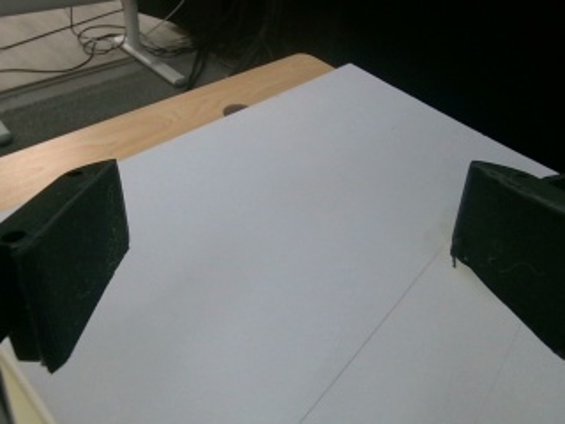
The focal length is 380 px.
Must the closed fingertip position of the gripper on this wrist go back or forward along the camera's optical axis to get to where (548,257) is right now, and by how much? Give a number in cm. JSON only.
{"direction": "back", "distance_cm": 3.4}

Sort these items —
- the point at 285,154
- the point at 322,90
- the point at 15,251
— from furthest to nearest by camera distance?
the point at 322,90 > the point at 285,154 > the point at 15,251

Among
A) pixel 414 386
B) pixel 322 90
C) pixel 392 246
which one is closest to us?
pixel 414 386

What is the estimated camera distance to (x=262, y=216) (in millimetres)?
383

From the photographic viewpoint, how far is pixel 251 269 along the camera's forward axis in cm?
33.7

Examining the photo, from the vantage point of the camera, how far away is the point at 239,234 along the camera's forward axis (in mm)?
362

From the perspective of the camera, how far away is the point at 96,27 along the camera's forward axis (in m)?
2.066

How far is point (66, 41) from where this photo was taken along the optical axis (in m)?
1.904

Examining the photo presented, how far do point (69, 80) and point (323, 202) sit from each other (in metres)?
1.697

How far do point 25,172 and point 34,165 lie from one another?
1.4 cm

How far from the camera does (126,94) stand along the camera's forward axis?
1666mm

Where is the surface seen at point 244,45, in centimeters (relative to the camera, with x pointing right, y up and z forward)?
(-18.0, 78.8, 180.0)

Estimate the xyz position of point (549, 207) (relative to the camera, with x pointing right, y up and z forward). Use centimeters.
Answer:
(5.0, 0.1, 7.3)

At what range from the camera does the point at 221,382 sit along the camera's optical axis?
26.4 centimetres

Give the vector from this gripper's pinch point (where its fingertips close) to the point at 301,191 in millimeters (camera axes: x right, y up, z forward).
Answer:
(20, 18, 314)

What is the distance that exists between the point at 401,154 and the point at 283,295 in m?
0.286

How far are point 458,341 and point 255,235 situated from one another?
0.650 ft

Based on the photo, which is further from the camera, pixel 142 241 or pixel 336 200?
pixel 336 200

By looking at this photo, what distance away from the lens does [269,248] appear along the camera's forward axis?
35.8 centimetres

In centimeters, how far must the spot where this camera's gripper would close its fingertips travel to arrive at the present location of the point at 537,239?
6.0

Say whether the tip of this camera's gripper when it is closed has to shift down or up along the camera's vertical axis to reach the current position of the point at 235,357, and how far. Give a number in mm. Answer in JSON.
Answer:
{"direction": "down", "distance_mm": 111}

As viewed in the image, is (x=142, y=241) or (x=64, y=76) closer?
(x=142, y=241)

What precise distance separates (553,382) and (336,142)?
33.1cm

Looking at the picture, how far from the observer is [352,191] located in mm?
439

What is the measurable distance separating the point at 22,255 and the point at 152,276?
26.4 cm

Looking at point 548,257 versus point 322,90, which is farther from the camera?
point 322,90

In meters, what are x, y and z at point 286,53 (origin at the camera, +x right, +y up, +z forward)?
(0.018, 0.663, 1.606)
